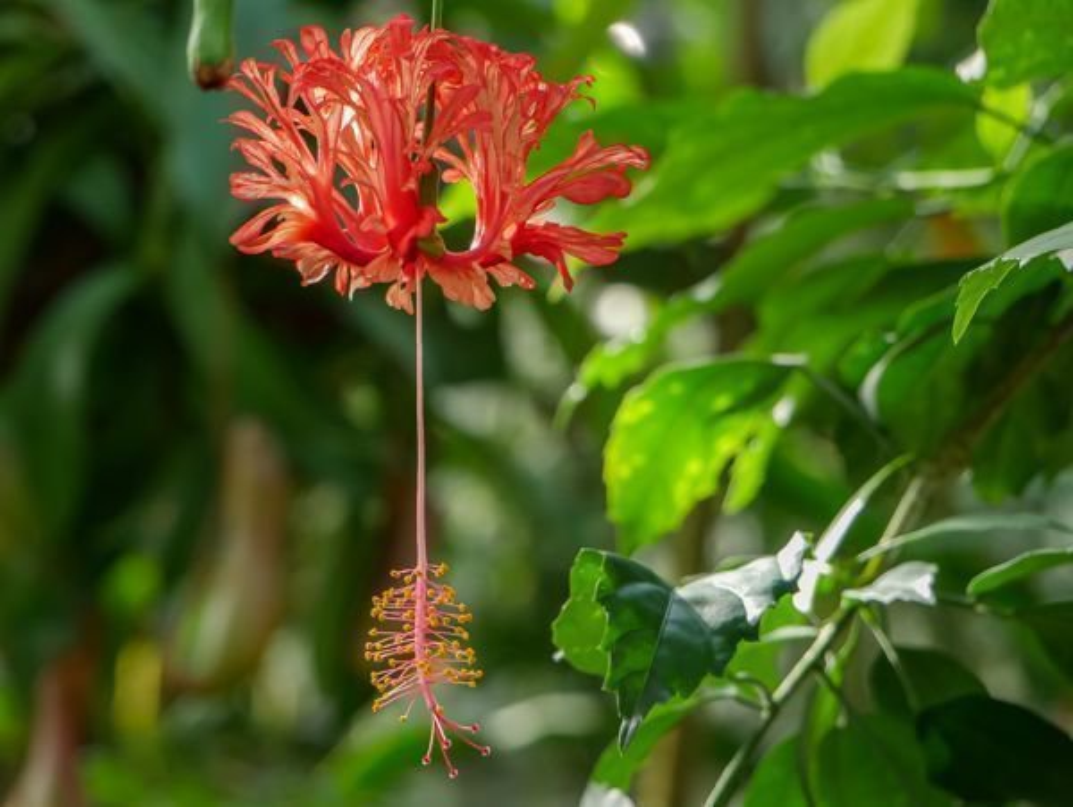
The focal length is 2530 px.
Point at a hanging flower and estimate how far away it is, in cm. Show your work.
Location: (385, 231)
Endpoints: (401, 16), (449, 773)
Span in pixels = sqrt((449 - 401)^2 + (773 - 16)^2) = 759 px
Physical span: about 12.0 cm
Distance from the camera = focal length * physical span / span in pixels = 2530 * 12.0 / 759 = 40.0 cm
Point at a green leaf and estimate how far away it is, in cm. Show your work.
Location: (766, 147)
Endpoints: (594, 222), (952, 76)
Span in pixels = sqrt((952 - 594)^2 + (222 - 76)^2) = 387 px
Physical span: about 7.7 cm
Distance from the camera = focal length * physical span / span in pixels = 2530 * 7.7 / 387 = 50.3 cm
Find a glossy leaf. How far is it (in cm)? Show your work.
Location: (671, 625)
Endpoints: (567, 657), (800, 571)
Span in pixels = sqrt((800 - 567)^2 + (657 - 571)^2) = 248 px
Physical span: about 3.7 cm
Distance from the camera = focal length * physical span / span in pixels = 2530 * 3.7 / 248 = 37.7 cm
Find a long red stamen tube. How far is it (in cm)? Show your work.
Location: (422, 618)
Endpoints: (415, 274), (426, 764)
Span in pixels = sqrt((426 - 415)^2 + (764 - 274)^2) = 490 px
Physical span: about 8.0 cm
Distance from the camera = focal length * physical span / span in pixels = 2530 * 8.0 / 490 = 41.3 cm
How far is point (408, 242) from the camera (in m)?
0.397
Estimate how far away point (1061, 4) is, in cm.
43.9
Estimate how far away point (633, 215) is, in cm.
53.8
